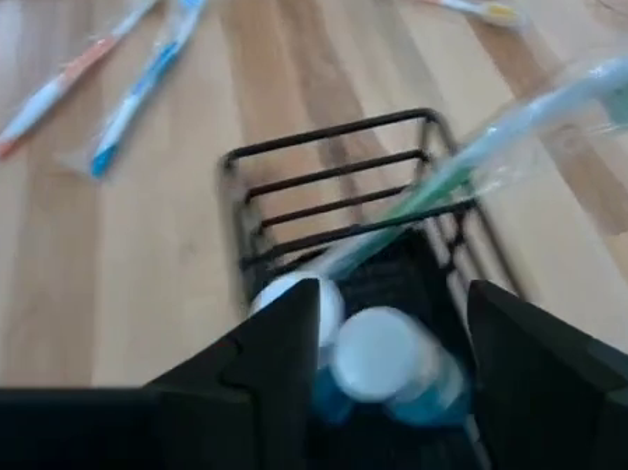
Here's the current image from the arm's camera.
Question: Distance from the jaw tips to the green-bristled toothbrush at (558,102) along the approach axis, in centimetres?
Answer: 0.9 centimeters

Question: Q: Based on the wrist camera image, which vertical direction must the end effector shift to point directly at the green-bristled toothbrush at (558,102)?
Answer: up

Question: Quick one: lateral offset from the jaws to the green-bristled toothbrush at (558,102), in centimetres?
Answer: 3.7 centimeters to the right

